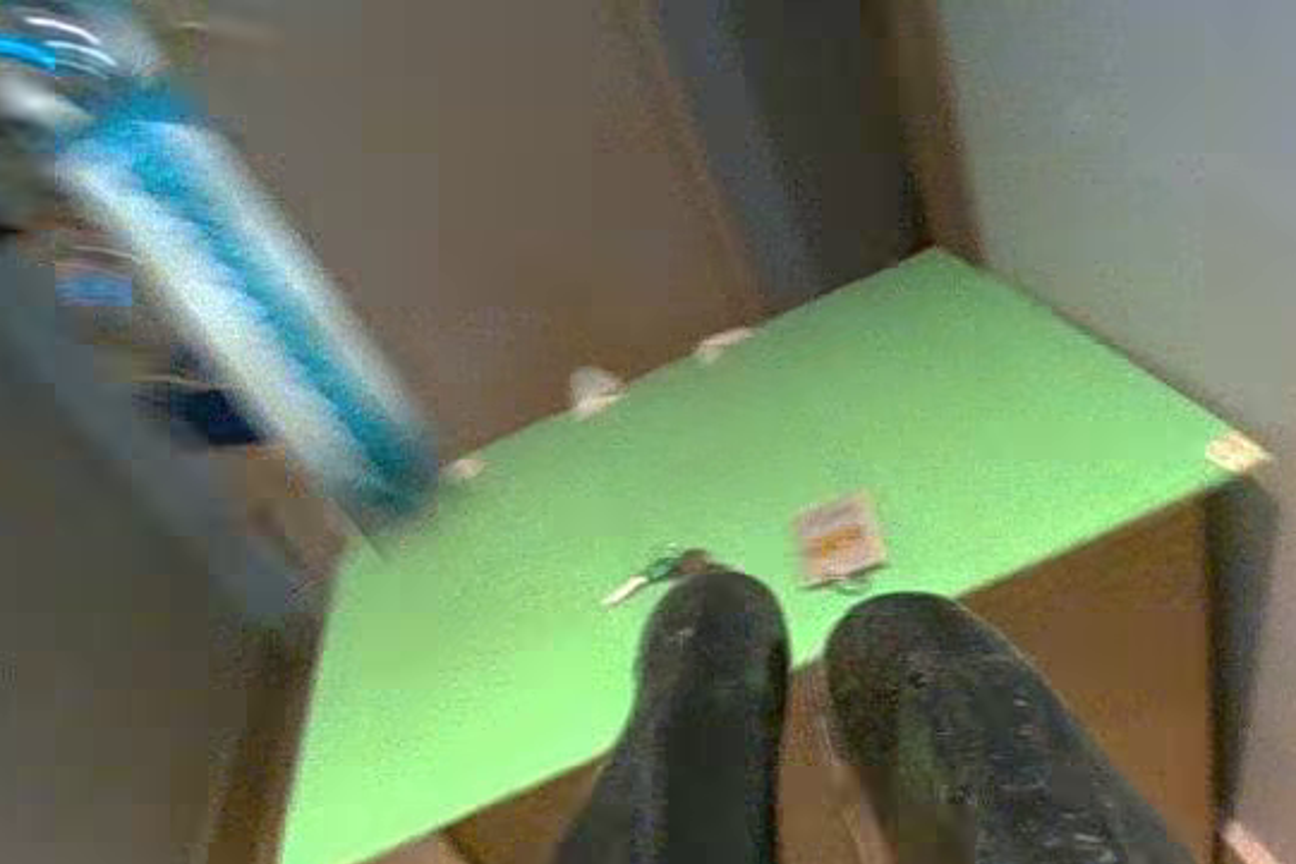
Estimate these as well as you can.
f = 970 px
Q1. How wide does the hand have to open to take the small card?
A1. 50 mm

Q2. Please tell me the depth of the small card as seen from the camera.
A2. 598 mm

